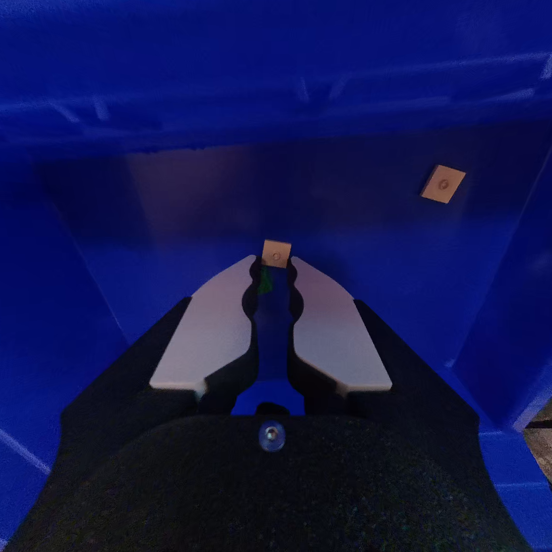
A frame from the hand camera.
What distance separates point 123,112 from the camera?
Approx. 0.051 meters
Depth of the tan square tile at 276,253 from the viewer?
Approx. 0.137 meters
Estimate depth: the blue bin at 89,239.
Approx. 0.136 meters
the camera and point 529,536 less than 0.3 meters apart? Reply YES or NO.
YES
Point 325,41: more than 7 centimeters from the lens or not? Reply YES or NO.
NO
